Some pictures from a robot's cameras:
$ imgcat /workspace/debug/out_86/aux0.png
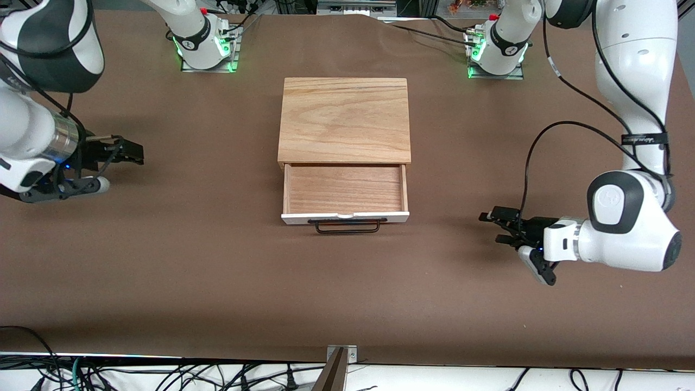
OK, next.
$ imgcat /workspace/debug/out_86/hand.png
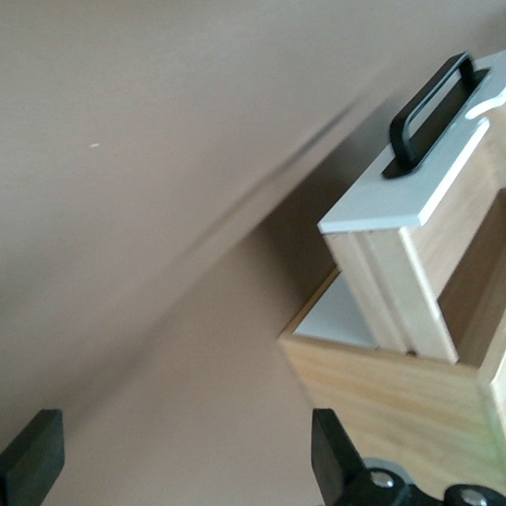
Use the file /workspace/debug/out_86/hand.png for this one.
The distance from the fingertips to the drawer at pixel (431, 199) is 209mm.
